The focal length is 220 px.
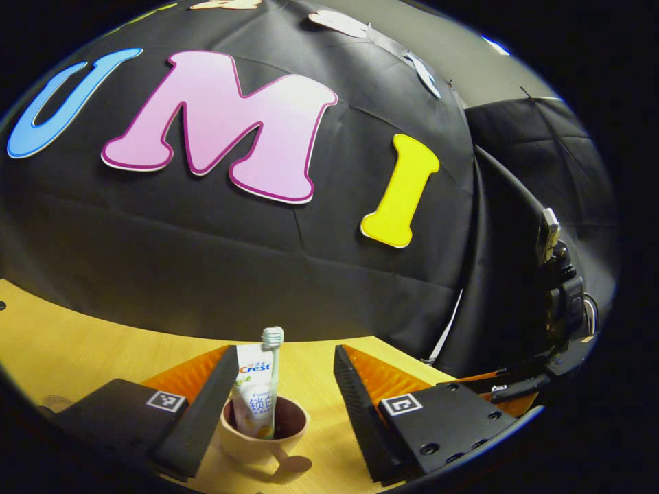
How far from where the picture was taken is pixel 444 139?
1.900ft

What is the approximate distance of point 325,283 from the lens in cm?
44.3

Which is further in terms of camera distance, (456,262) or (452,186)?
(456,262)

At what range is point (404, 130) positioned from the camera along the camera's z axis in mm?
479

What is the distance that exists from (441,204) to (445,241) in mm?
135

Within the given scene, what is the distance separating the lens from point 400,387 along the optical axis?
80 mm

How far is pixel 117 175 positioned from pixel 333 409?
1.703 feet

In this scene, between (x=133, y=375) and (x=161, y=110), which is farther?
(x=161, y=110)

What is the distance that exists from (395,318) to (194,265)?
54.2 centimetres

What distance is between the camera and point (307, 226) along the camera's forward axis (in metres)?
0.39

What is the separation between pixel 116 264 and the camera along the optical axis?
0.736 ft

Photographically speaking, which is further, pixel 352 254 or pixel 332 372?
pixel 352 254

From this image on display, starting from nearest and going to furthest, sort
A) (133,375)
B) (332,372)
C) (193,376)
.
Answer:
(193,376) → (133,375) → (332,372)

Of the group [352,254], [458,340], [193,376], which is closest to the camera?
[193,376]

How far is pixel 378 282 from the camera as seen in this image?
1.716ft

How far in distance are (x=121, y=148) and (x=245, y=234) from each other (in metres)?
0.27

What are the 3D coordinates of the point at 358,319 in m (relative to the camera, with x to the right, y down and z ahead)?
(0.079, 0.204, 0.524)

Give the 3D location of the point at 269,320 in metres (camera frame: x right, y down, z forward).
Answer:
(-0.113, 0.163, 0.396)

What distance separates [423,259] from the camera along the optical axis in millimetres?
592

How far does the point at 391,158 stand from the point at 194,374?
54.4 cm

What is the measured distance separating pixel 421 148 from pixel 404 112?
12.5 centimetres

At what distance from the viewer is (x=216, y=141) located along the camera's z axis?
26.9 centimetres

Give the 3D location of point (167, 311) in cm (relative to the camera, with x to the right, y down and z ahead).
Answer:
(-27.8, 13.2, 29.3)
